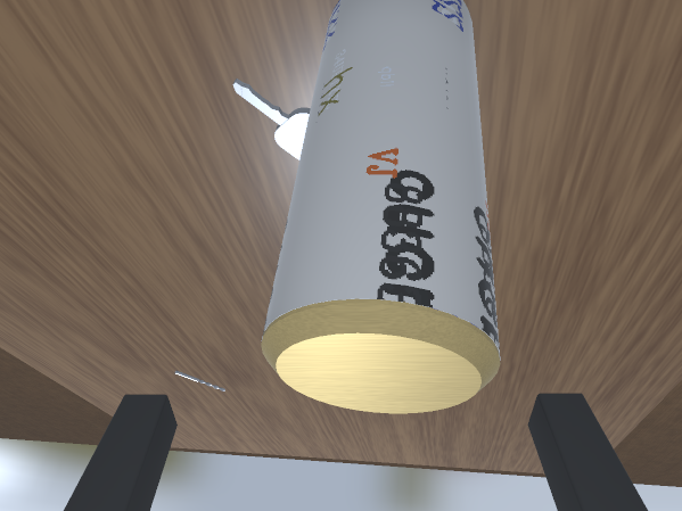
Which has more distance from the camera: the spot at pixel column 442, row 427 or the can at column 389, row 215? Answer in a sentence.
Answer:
It's the spot at pixel column 442, row 427.
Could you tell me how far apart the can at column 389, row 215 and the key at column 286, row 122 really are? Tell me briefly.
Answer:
Roughly 133 mm in a straight line.
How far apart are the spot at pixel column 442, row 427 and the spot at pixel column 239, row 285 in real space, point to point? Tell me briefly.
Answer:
Roughly 326 mm in a straight line.
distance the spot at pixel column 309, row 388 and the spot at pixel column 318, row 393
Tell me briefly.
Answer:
Around 3 mm, point to point.
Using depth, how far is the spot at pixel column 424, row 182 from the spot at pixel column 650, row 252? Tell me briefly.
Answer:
About 223 mm, straight-line.
